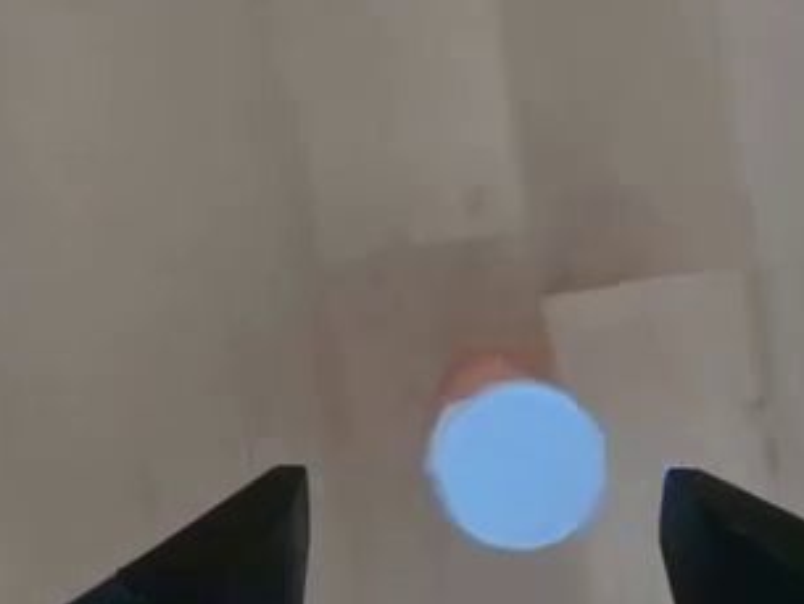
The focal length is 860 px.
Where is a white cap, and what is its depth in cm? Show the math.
Position in the image: (517, 460)
Endpoints: (444, 503), (598, 426)
Apparent size = sqrt((598 - 444)^2 + (503 - 426)^2) = 172 px
Actual size ≈ 2.7 cm
Depth = focal length * actual size / apparent size = 860 * 2.7 / 172 = 13.5 cm
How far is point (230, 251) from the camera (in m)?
0.191
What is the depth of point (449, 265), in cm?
19.1
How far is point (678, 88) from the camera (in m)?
0.186
